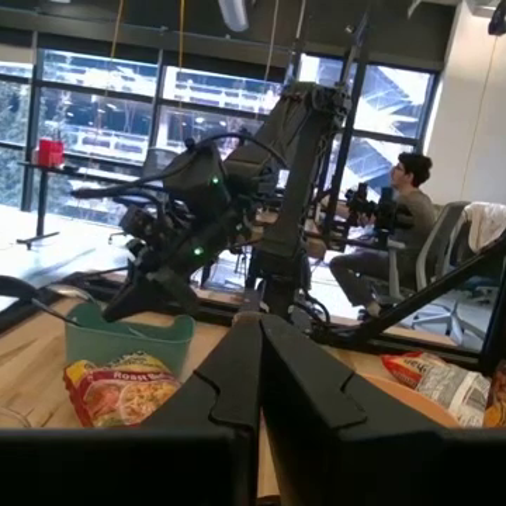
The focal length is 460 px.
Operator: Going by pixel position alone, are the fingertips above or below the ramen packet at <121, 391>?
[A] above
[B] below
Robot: [A]
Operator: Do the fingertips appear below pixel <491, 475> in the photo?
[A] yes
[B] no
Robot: [B]
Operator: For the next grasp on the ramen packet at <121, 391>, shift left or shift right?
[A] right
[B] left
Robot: [B]
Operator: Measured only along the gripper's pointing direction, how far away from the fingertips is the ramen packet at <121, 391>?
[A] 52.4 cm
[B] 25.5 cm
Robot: [B]
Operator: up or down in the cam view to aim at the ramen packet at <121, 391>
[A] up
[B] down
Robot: [B]
